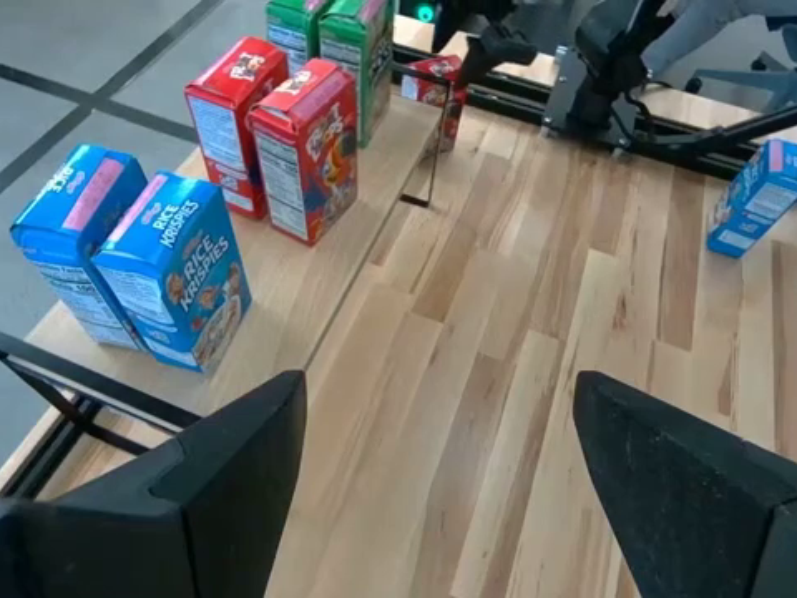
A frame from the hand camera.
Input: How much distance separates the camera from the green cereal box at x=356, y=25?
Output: In camera coordinates, the green cereal box at x=356, y=25 has a depth of 42.2 cm.
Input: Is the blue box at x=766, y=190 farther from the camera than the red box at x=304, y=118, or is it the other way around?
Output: Comparing how far the blue box at x=766, y=190 and the red box at x=304, y=118 are from the camera, the farther is the blue box.
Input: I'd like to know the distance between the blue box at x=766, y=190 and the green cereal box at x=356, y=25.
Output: The real-world distance between the blue box at x=766, y=190 and the green cereal box at x=356, y=25 is approximately 47.6 cm.
